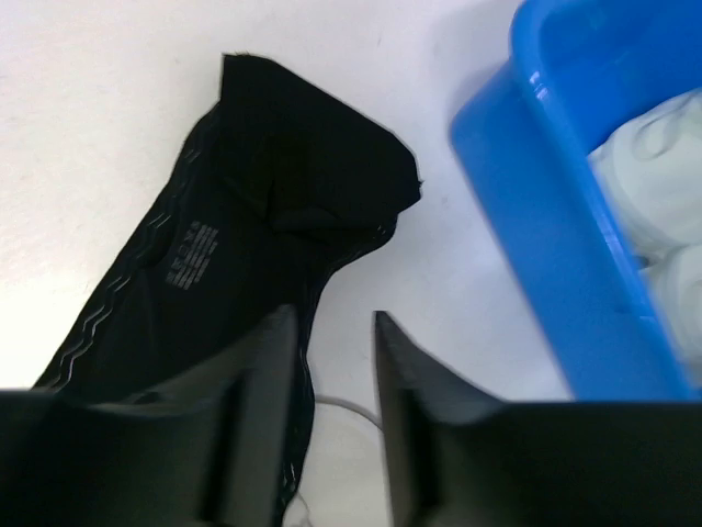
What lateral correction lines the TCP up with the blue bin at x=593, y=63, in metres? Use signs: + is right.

+0.243

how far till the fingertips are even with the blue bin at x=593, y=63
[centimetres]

34.3

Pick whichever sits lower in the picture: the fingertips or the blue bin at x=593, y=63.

the fingertips

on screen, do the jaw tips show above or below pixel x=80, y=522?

above

